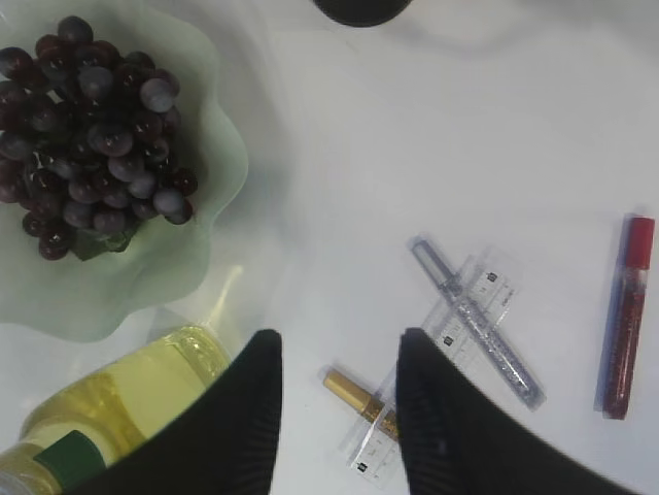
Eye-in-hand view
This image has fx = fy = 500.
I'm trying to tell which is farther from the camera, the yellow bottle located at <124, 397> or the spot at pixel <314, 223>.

spot at pixel <314, 223>

